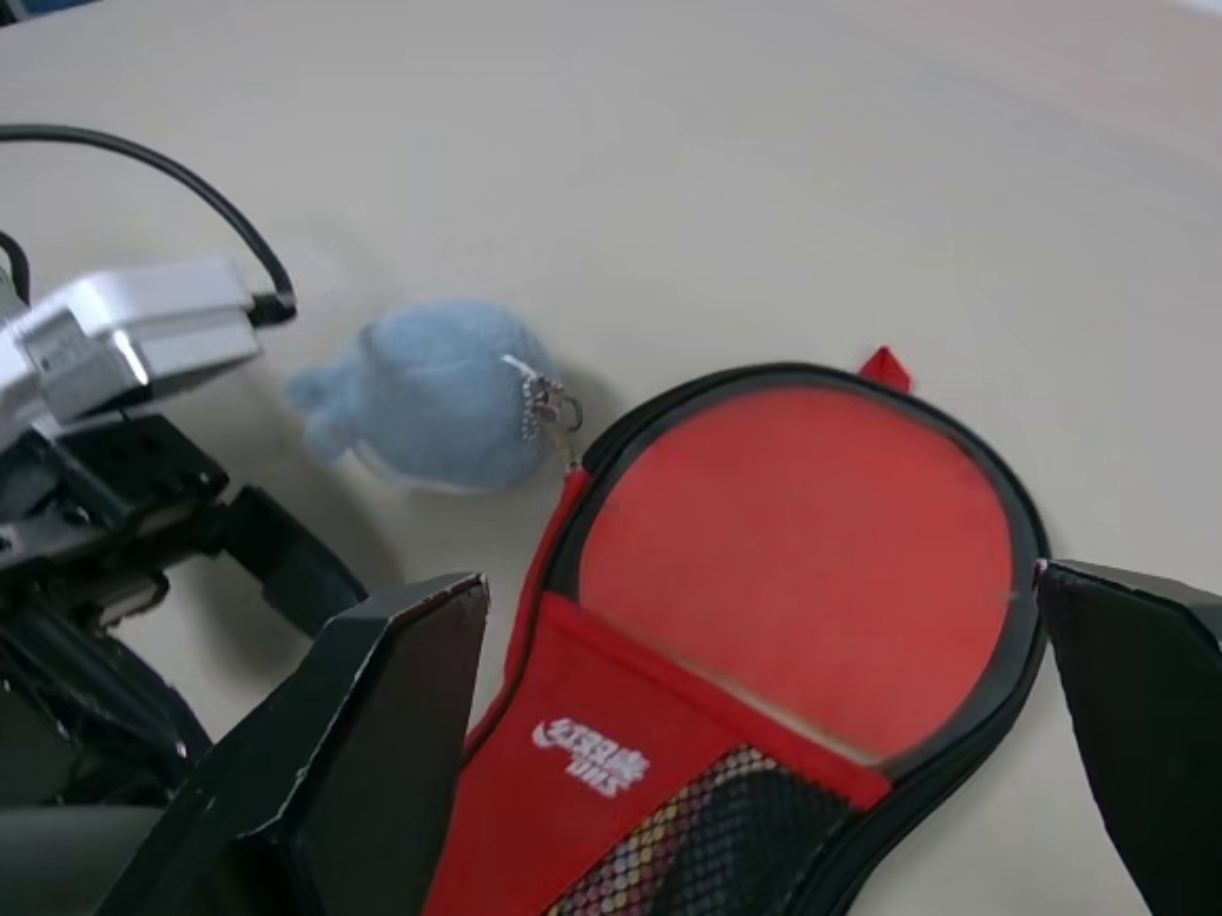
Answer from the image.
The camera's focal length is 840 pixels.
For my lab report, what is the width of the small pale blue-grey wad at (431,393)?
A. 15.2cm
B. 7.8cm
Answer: B.
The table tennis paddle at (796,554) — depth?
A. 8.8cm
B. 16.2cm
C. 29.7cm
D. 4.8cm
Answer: C.
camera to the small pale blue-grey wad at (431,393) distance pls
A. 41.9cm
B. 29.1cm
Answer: B.
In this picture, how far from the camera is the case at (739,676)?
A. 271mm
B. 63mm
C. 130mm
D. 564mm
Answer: A.
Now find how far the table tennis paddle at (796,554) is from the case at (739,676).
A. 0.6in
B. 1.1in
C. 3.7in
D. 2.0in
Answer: D.
